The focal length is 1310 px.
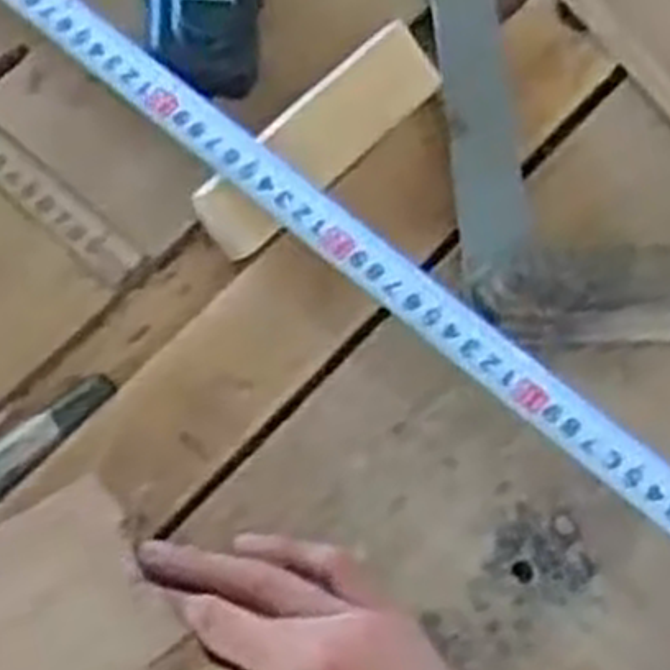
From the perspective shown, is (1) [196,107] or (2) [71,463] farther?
(1) [196,107]

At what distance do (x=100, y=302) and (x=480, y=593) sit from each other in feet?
0.651

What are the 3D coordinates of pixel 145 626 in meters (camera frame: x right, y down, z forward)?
(-0.067, 0.103, 0.456)

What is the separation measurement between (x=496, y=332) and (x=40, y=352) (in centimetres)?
18.9

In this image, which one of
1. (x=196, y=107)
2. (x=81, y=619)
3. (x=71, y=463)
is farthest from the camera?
(x=196, y=107)

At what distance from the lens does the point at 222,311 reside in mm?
562

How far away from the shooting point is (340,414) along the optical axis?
1.782ft

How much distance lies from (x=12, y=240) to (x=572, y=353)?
24.1cm

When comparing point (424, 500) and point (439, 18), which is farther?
point (439, 18)

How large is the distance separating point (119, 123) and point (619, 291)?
22.7 cm

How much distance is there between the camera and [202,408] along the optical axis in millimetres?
538

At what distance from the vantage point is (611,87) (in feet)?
2.074

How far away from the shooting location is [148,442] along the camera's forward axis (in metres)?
0.527

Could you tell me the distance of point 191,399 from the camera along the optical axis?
540 mm

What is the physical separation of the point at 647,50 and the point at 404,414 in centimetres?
21.1

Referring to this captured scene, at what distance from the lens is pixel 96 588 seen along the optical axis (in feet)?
1.510

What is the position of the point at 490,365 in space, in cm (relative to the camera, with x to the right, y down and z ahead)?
(6.1, 1.3, 53.5)

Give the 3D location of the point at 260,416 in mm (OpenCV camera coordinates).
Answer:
(-31, 33, 539)

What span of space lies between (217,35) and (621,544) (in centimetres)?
27.8

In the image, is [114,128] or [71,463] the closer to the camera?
[71,463]

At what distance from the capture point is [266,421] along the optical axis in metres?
0.539

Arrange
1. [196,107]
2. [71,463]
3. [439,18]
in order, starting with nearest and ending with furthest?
[71,463]
[196,107]
[439,18]

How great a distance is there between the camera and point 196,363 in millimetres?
548
